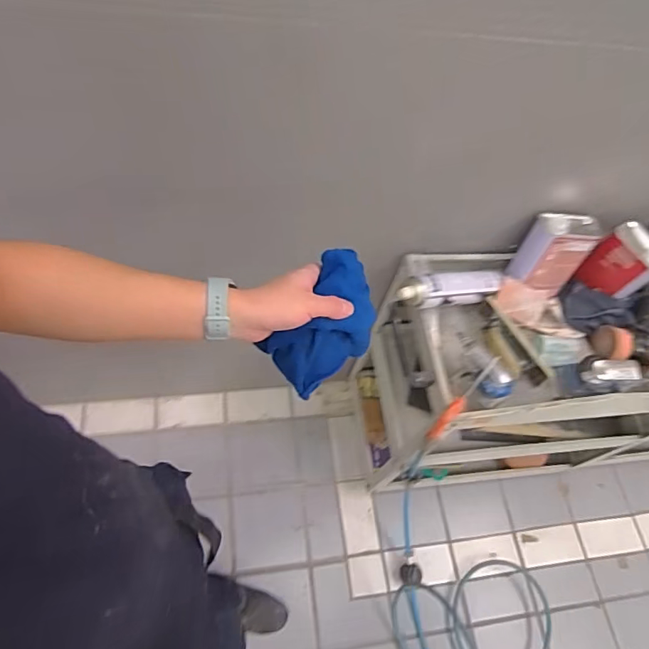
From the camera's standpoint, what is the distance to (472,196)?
93.9 cm

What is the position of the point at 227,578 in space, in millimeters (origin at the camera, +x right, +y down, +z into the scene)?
(-260, 681, 1313)

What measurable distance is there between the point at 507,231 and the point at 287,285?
661 millimetres

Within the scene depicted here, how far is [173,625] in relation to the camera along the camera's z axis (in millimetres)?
431

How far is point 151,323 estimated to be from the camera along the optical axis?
0.47 m

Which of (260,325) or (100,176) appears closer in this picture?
(260,325)

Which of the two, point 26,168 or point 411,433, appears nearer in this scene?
point 26,168

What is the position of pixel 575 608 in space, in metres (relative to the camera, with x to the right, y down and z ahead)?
(0.716, 0.810, 1.401)

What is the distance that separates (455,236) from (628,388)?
442 millimetres

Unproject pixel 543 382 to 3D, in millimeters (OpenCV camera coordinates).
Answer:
(440, 117, 986)

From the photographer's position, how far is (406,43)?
2.334ft

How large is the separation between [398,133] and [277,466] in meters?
1.04

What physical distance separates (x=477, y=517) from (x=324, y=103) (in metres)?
1.28

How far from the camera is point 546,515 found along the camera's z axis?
152.1cm

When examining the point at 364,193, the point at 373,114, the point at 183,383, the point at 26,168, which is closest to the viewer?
the point at 26,168

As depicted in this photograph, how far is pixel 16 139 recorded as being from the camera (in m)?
0.69

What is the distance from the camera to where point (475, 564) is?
144.0 cm

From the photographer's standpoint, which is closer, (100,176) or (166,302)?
(166,302)

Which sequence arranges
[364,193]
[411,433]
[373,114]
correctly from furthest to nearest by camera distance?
[411,433] → [364,193] → [373,114]

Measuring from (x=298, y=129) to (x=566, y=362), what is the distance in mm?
703

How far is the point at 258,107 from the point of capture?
2.615ft

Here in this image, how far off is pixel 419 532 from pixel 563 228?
1004 millimetres

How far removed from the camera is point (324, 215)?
95.3 centimetres
